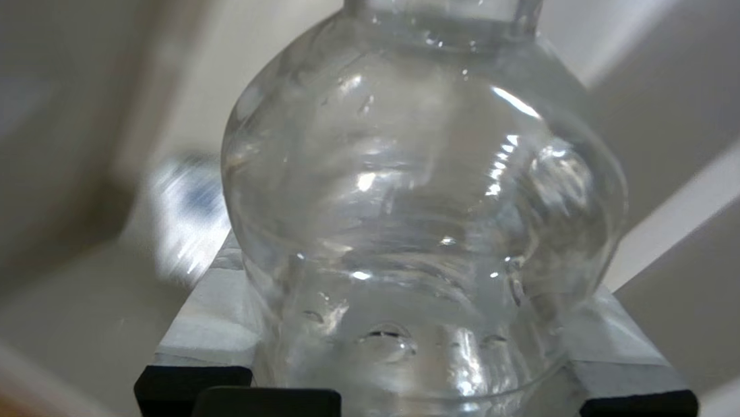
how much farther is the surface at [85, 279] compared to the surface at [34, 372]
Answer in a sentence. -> Taking the surface at [34, 372] as the reference, the surface at [85, 279] is farther away by 7.2cm.
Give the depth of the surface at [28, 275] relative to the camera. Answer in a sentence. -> As far as I can tell, the surface at [28, 275] is 32.1cm from the camera.
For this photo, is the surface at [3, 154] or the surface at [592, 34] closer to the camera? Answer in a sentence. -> For the surface at [3, 154] versus the surface at [592, 34], closer to the camera is the surface at [3, 154].
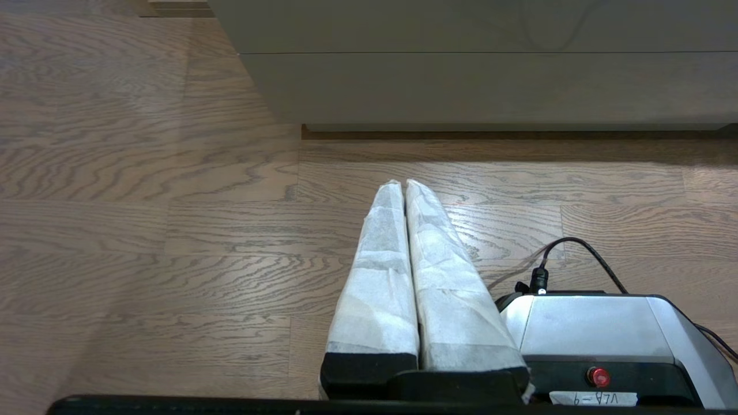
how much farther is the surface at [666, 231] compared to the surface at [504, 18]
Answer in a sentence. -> Taking the surface at [504, 18] as the reference, the surface at [666, 231] is farther away by 33.5cm.
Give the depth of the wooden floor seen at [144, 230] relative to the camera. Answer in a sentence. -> As far as I can tell, the wooden floor seen at [144, 230] is 85.7cm from the camera.
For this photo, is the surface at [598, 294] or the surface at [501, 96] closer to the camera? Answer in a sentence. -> For the surface at [598, 294] versus the surface at [501, 96], closer to the camera is the surface at [598, 294].
